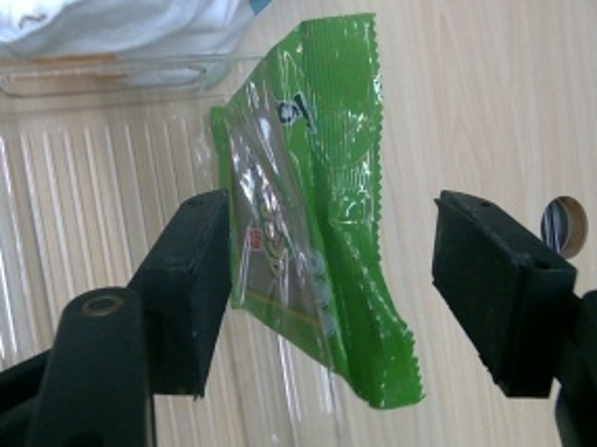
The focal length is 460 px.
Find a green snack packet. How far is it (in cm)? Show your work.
Pixel: (295, 128)
Opposite edges: (286, 36), (329, 366)
Apparent size = sqrt((329 - 286)**2 + (366 - 36)**2) = 333 px
Real size ~ 10.2 cm
Depth = focal length * real size / apparent size = 460 * 10.2 / 333 = 14.1 cm
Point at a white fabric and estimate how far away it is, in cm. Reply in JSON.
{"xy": [19, 1], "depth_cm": 15.1}
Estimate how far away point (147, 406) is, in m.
0.05
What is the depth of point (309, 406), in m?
0.28
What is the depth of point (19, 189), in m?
0.23
